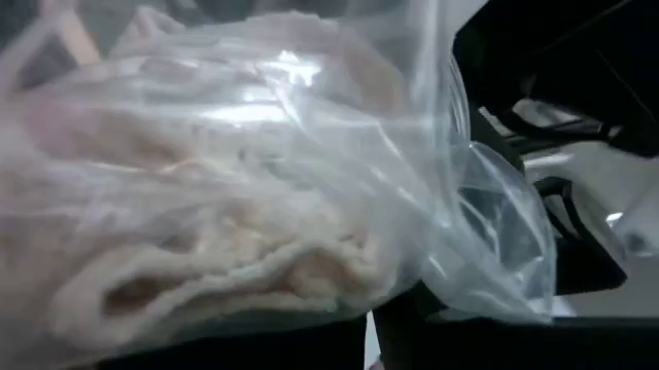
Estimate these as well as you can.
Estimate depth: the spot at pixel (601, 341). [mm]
35 mm
